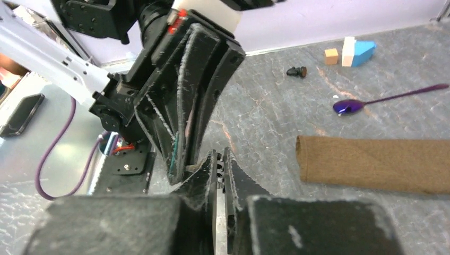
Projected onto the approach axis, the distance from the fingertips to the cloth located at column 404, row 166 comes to 9 centimetres.
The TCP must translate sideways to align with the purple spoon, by 24 centimetres to the right.
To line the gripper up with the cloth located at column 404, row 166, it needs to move 27 centimetres to the right.
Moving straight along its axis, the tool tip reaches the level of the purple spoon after 23 centimetres.
